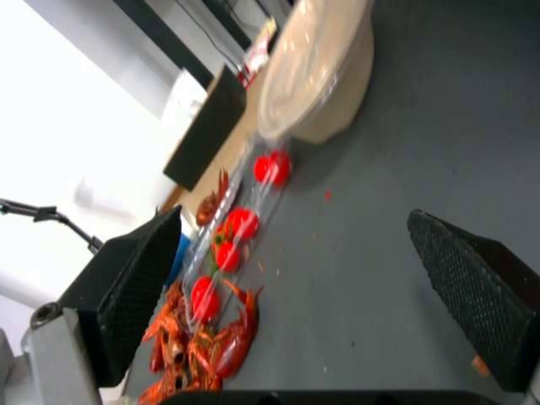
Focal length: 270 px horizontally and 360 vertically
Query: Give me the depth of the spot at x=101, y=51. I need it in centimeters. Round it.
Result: 67 cm
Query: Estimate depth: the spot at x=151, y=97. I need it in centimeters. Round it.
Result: 74 cm
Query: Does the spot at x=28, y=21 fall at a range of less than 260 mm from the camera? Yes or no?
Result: no
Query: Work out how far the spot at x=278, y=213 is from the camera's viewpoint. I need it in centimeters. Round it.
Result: 32 cm
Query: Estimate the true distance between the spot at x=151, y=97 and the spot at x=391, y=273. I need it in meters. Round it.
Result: 0.74 m
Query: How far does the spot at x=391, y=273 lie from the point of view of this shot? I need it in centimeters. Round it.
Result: 18 cm
